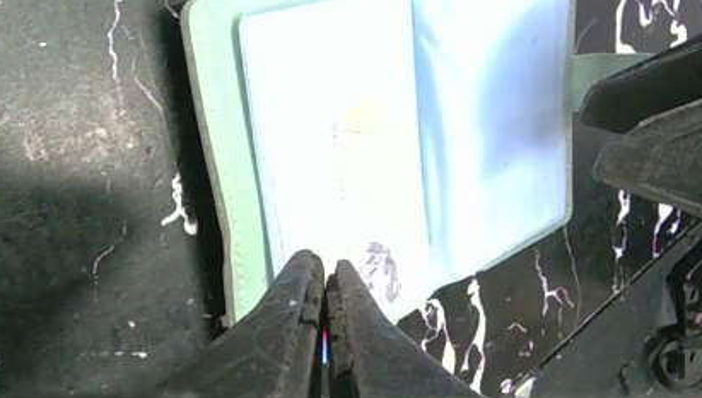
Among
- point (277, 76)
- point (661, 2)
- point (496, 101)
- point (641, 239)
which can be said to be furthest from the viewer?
point (641, 239)

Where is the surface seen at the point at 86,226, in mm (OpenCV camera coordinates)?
(-58, 6, 160)

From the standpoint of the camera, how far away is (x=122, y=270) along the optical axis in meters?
0.168

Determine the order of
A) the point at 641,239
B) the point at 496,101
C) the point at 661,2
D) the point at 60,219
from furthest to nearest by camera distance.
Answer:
the point at 641,239, the point at 661,2, the point at 496,101, the point at 60,219

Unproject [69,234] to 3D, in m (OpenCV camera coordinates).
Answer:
(-0.061, 0.008, 0.158)

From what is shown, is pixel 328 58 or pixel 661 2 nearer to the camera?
pixel 328 58

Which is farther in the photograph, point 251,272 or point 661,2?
point 661,2

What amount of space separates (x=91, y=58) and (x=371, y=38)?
0.243 ft

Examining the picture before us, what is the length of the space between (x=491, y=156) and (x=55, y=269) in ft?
0.458

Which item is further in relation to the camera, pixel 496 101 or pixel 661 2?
pixel 661 2

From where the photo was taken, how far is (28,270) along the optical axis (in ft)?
0.503

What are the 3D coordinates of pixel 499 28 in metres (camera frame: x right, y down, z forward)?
(0.046, -0.053, 0.230)

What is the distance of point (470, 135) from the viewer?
231 millimetres

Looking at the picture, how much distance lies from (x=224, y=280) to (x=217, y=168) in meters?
0.030

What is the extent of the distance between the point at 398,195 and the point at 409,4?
5.4cm

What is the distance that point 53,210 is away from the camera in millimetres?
154

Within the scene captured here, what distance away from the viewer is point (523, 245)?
26.6 centimetres

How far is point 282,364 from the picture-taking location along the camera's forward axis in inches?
3.54

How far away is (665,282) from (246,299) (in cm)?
27.5

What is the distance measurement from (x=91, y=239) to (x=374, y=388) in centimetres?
10.1

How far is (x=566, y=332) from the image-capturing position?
319 millimetres

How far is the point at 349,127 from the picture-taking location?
0.195 m

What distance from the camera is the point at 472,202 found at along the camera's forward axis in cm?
23.7
